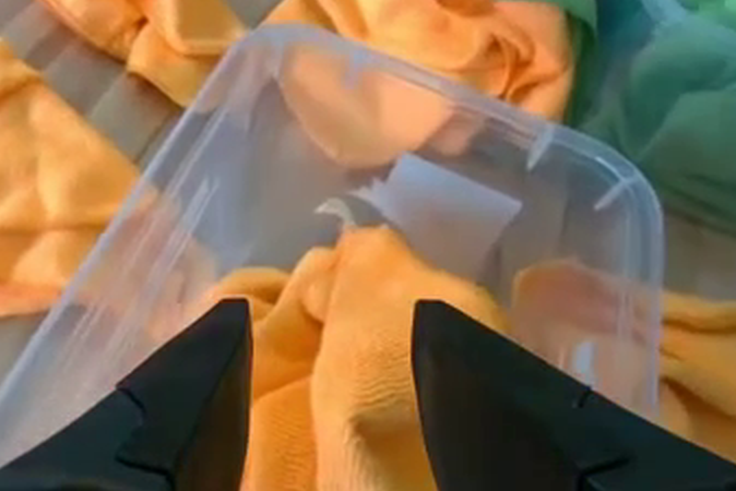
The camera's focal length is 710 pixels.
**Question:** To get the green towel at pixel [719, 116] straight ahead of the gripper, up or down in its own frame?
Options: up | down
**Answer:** down

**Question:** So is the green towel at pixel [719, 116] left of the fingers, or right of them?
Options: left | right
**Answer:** right

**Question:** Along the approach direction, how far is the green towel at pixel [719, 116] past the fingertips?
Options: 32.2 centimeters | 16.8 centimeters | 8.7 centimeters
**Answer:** 32.2 centimeters

